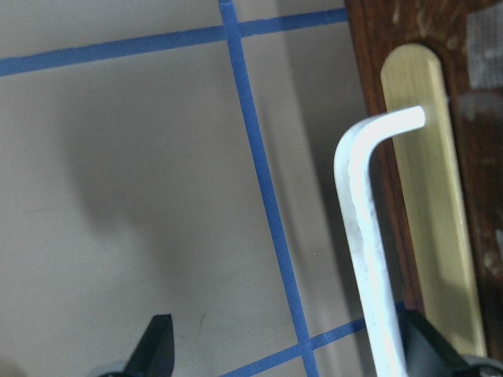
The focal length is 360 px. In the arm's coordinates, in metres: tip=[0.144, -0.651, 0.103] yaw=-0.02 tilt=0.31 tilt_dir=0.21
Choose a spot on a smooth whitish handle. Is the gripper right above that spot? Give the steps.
Smooth whitish handle: pixel (358, 141)
Spot straight below the gripper: (229, 266)
Offset right in the picture ≈ 0.017 m
Offset up in the picture ≈ 0.074 m
Picture right, in the arm's axes = (cos(yaw), sin(yaw)) = (cos(-0.02), sin(-0.02)) = (1.000, -0.020)
Picture up, in the arm's axes = (-sin(yaw), cos(yaw)) = (0.020, 1.000)
Move = offset right × picture right + offset up × picture up = 0.017 × (1.000, -0.020) + 0.074 × (0.020, 1.000) = (0.018, 0.074) m
New position = tip + move = (0.144, -0.651) + (0.018, 0.074) = (0.162, -0.577) m
Length of the move = √(0.018² + 0.074²) = 0.076 m
Lined up (within 0.02 m)? 0.076 ≥ 0.02, so no
